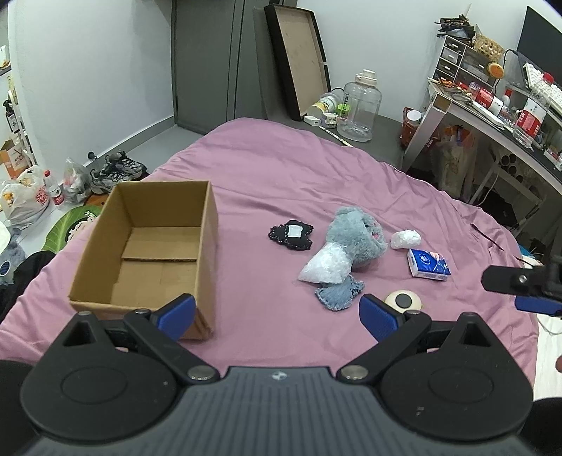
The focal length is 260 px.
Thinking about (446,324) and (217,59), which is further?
(217,59)

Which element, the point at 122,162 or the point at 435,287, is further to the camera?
the point at 122,162

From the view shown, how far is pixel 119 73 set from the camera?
99.9 centimetres

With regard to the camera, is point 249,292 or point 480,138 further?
point 480,138

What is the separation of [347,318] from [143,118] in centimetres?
157.7

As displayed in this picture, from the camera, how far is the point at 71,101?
838mm

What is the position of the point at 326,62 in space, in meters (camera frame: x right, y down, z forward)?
(0.200, -0.719, 0.922)

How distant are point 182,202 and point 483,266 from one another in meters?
0.58

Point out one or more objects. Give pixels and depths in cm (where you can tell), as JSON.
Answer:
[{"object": "black pouch", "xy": [291, 235], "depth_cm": 40.5}, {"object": "small white wad", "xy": [406, 239], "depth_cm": 39.2}, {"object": "blue tissue pack", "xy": [429, 265], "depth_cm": 36.9}, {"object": "cluttered desk", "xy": [492, 116]}, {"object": "purple bedsheet", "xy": [281, 175], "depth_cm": 52.1}, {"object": "burger-shaped squishy", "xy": [404, 301], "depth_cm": 31.3}]

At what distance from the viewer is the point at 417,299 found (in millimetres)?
318

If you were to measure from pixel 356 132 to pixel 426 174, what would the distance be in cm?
46.9

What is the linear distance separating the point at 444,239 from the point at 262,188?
1.208ft

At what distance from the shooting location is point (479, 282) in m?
0.39

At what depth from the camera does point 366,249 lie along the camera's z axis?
0.34m

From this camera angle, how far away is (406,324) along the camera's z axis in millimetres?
82

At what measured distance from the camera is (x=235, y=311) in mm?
323

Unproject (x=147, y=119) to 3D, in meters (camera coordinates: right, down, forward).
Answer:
(-0.805, -0.700, 1.352)

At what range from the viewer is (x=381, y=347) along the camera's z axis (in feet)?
0.23
